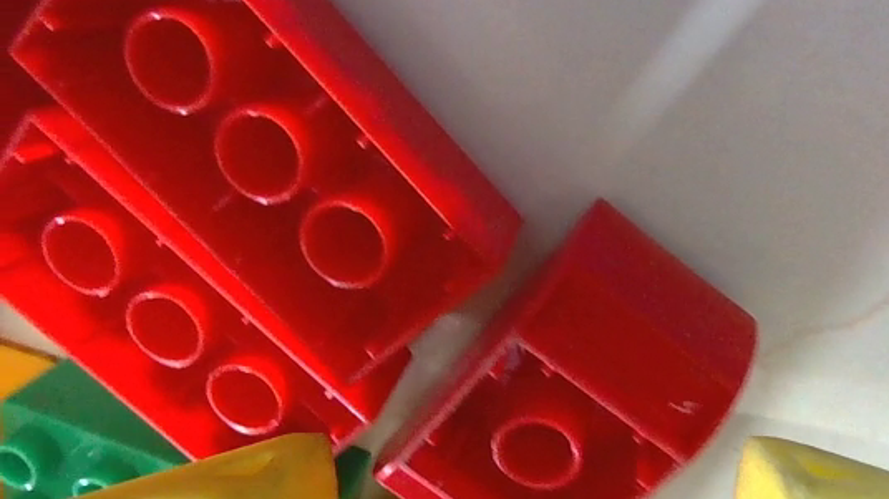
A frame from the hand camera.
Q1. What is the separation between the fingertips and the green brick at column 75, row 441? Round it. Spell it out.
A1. eight centimetres

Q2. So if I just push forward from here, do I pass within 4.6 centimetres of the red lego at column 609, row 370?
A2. yep

